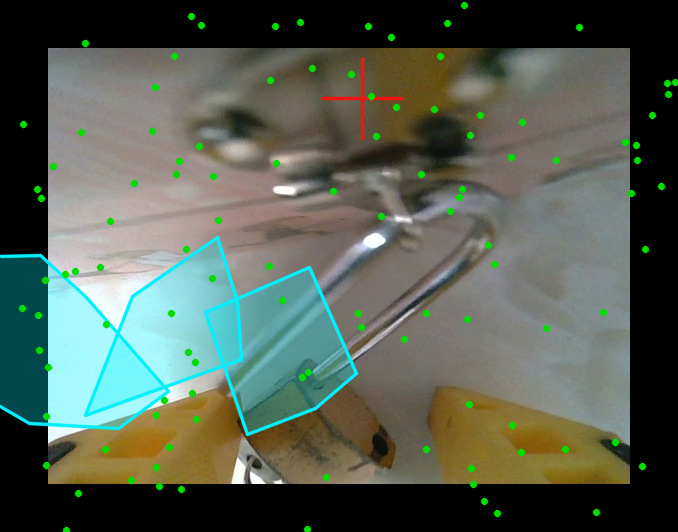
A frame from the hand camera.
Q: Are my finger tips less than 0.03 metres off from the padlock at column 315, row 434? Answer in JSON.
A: {"value": true}
